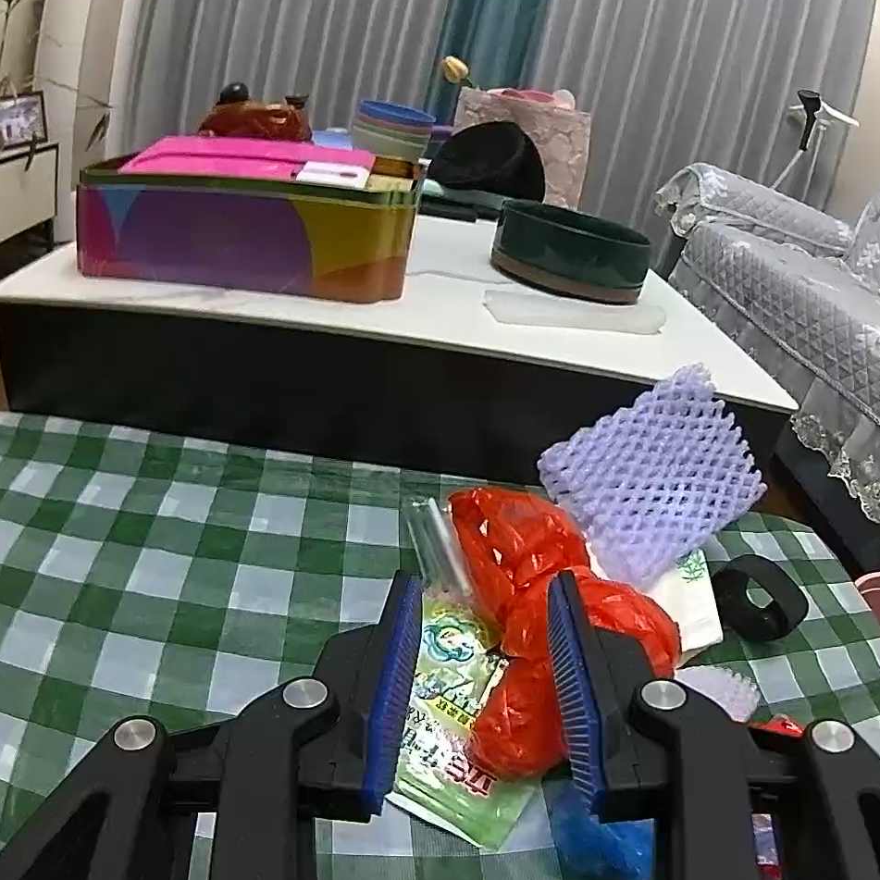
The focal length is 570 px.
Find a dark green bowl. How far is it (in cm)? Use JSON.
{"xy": [571, 263], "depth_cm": 43.8}
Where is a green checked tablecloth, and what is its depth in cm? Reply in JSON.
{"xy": [53, 582], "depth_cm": 22.8}
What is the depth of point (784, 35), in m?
1.657
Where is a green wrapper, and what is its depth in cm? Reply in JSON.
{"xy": [455, 730], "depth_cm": 21.9}
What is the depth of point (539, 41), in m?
1.681
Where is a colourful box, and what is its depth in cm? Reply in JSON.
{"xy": [247, 230], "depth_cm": 31.1}
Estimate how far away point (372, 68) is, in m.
1.684
